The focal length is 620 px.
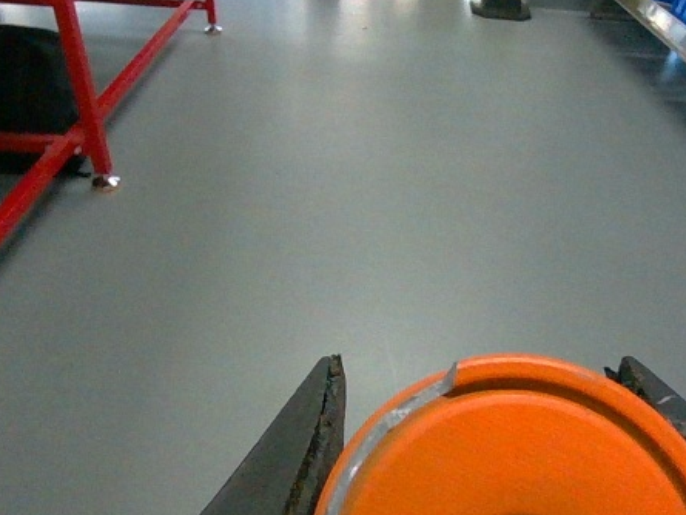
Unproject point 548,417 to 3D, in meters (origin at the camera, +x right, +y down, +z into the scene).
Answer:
(0.023, 0.018, 0.069)

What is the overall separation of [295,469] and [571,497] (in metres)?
0.046

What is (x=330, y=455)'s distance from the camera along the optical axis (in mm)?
89

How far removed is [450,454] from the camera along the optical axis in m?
0.066

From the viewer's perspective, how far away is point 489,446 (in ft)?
0.217

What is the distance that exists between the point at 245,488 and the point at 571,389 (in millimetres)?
39

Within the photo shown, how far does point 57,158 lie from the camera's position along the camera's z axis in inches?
71.42

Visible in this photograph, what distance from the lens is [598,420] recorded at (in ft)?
0.216

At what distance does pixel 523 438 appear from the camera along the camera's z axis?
66 mm

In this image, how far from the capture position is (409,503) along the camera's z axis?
0.065m

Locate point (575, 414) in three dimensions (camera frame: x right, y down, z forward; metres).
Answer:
(0.026, 0.018, 0.069)

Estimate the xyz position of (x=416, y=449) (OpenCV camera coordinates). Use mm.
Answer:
(8, 21, 67)

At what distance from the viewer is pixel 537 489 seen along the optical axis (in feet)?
0.208

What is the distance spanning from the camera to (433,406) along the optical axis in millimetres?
69
